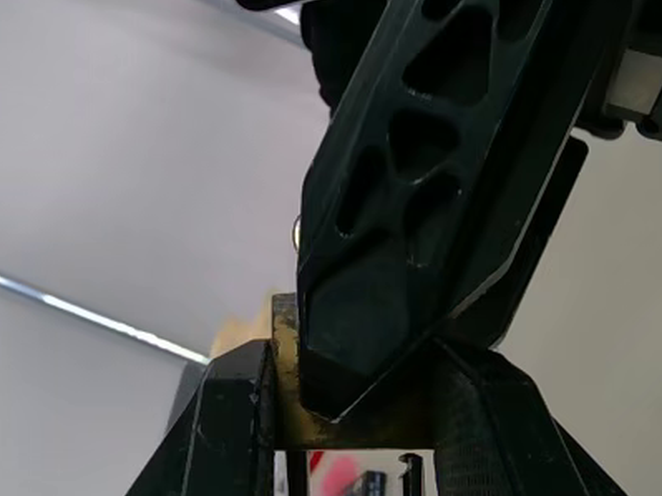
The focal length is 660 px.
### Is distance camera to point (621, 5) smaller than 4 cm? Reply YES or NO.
NO

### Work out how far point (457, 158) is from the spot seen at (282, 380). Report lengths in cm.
Approximately 3.7 cm

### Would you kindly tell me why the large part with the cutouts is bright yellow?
It's actually black, not yellow.

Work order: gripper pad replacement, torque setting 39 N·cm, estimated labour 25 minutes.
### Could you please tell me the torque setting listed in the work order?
The listed torque setting is 39 N·cm.

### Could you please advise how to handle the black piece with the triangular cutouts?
Please grip it firmly by its solid sides and keep fingertips out of the cutouts.

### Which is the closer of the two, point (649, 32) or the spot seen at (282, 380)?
The spot seen at (282, 380)

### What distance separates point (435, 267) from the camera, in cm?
Approximately 8.2 cm

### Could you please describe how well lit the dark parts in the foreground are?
They are rather underexposed, with much of their detail lost in shadow against the paler background.

